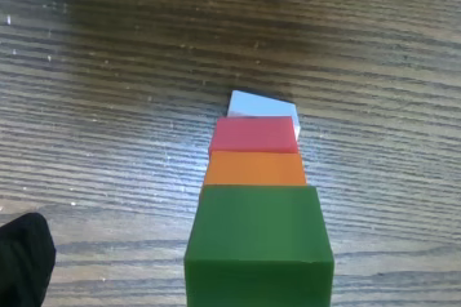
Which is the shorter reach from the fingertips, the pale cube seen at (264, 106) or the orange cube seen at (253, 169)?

The orange cube.

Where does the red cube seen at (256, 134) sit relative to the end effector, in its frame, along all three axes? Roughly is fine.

0 cm to the left, 1 cm up and 4 cm forward to reach the red cube seen at (256, 134).

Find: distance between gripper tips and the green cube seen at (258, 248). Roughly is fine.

2 cm.

